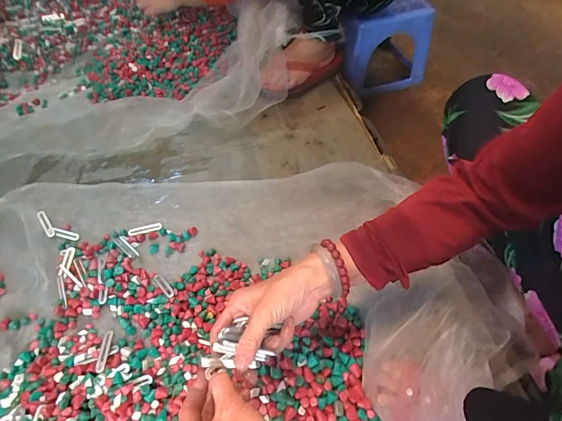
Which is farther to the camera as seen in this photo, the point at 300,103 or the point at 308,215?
the point at 300,103

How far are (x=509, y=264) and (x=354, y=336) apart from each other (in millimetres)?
241

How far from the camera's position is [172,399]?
0.46m

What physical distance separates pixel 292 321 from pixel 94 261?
1.242ft

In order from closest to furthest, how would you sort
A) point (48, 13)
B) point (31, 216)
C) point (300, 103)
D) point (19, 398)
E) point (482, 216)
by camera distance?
1. point (482, 216)
2. point (19, 398)
3. point (31, 216)
4. point (300, 103)
5. point (48, 13)

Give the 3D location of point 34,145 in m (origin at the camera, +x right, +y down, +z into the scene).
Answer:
(-0.508, -0.134, 0.730)

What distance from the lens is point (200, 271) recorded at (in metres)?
0.57

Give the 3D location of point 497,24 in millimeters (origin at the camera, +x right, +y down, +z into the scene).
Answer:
(809, -696, 1327)

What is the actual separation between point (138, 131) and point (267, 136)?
0.900ft

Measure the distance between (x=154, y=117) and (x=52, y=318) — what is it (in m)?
0.44

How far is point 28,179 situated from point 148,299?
370 mm

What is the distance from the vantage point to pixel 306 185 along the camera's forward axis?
638mm

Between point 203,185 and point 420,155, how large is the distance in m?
0.57

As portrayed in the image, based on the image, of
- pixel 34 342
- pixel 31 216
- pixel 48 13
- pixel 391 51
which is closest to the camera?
pixel 34 342

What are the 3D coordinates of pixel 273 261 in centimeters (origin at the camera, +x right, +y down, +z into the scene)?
(-1.2, 8.4, 58.2)

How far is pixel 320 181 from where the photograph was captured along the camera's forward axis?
2.082 feet

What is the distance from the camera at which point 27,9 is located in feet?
3.09

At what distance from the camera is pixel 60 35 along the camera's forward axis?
2.871ft

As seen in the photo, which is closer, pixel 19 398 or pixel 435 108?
pixel 19 398

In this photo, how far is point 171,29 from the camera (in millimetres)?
896

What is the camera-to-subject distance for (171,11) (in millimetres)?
962

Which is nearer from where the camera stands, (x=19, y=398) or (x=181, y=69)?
(x=19, y=398)

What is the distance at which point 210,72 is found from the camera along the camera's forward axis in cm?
82.4
